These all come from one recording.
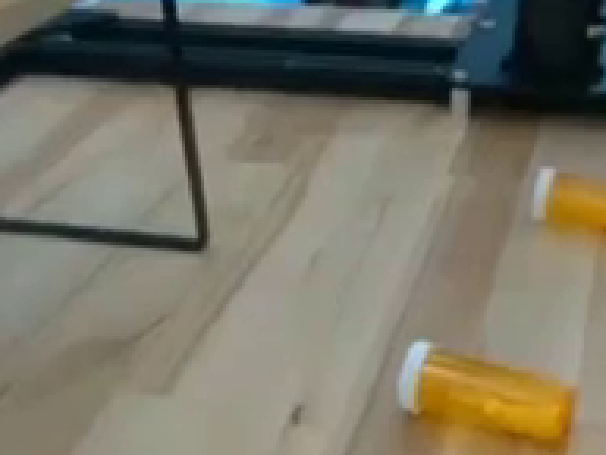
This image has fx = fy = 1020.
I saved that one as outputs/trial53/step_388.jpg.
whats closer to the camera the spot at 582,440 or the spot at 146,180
the spot at 582,440
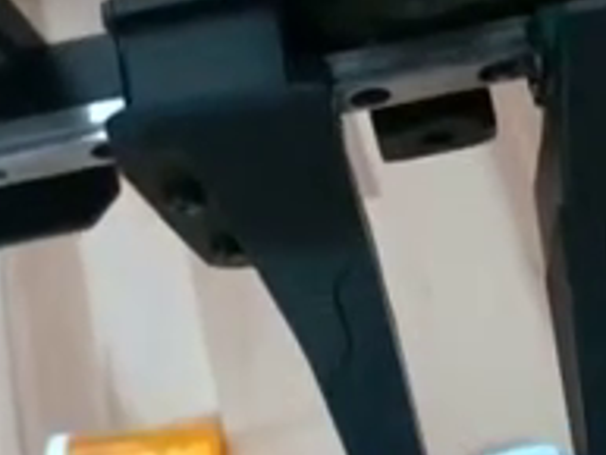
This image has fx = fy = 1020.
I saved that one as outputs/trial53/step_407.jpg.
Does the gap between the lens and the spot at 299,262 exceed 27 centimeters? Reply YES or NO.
NO
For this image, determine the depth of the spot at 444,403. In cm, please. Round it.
39 centimeters
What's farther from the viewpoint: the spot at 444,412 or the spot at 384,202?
the spot at 384,202
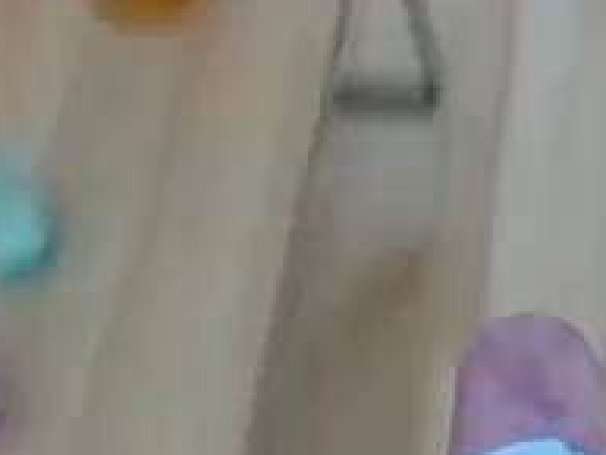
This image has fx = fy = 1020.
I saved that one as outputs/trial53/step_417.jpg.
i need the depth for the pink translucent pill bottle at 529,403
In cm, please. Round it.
11 centimeters
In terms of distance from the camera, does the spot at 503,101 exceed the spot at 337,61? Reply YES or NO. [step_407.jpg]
YES
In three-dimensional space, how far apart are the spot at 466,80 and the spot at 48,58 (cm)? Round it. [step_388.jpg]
29 centimeters
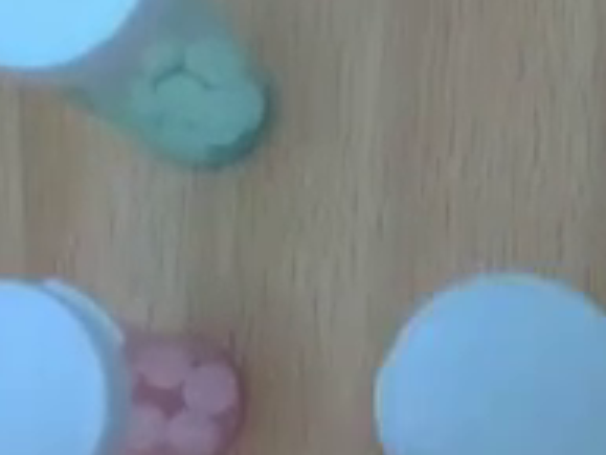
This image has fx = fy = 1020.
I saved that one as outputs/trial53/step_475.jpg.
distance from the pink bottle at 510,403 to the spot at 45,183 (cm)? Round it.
11 centimeters
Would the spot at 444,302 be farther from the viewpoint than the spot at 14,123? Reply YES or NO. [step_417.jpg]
YES
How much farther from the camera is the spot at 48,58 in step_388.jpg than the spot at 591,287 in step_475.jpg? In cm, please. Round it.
58 centimeters
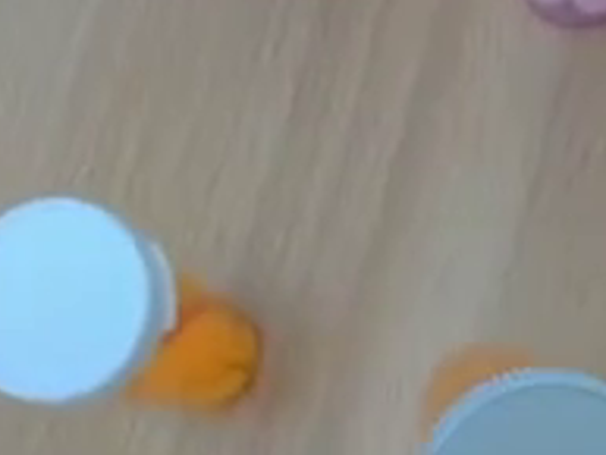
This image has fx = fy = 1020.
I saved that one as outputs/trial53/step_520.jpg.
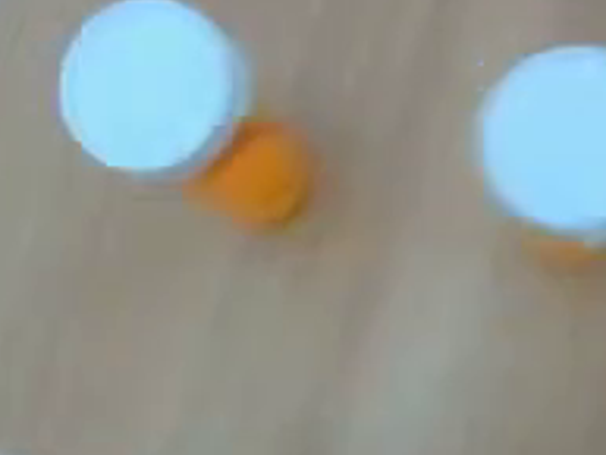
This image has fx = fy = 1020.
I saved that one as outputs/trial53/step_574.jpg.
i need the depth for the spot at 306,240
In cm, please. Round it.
21 centimeters
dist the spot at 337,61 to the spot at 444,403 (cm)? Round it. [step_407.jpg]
26 centimeters
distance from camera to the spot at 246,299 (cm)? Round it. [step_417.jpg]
27 centimeters
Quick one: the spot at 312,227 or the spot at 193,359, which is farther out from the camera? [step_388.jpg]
the spot at 312,227
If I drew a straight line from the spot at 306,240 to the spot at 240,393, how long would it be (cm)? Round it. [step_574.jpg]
3 centimeters
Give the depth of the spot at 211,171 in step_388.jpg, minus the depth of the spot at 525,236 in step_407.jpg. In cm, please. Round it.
16 centimeters
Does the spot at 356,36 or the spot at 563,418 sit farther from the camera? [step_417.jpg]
the spot at 356,36
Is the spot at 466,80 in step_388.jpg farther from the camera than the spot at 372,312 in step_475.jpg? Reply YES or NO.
YES
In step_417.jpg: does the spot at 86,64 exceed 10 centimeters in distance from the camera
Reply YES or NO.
YES
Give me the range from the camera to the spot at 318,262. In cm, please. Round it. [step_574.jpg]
21 centimeters
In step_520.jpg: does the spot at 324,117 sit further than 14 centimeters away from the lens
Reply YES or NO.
YES
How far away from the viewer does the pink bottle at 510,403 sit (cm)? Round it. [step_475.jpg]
10 centimeters
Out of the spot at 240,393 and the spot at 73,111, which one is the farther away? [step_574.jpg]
the spot at 240,393
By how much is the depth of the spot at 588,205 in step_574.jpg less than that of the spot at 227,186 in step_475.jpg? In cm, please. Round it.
4 centimeters
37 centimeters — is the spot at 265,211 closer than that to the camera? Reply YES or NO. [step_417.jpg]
YES
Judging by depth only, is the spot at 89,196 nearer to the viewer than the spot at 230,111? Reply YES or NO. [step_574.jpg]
NO
